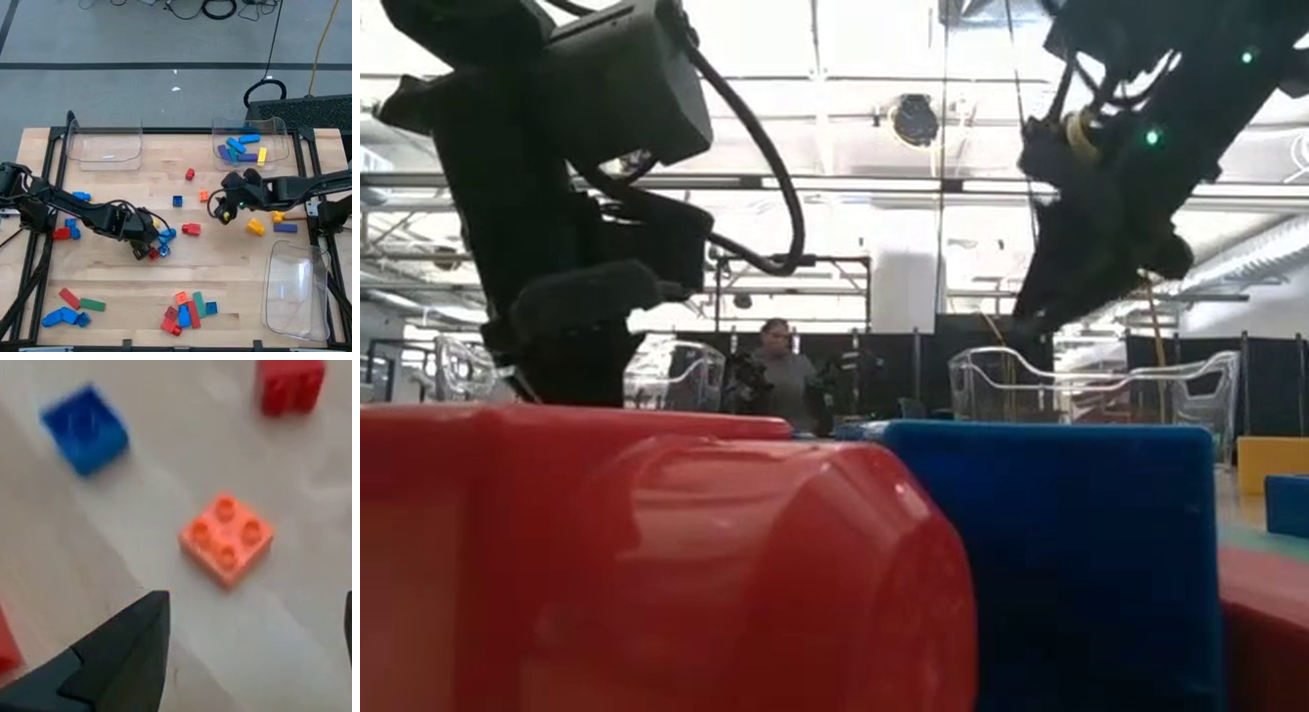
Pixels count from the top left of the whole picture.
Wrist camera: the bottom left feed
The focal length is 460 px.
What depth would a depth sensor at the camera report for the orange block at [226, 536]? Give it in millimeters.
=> I'd estimate 206 millimeters.
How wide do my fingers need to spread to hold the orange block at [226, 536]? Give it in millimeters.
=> Maybe 34 millimeters.
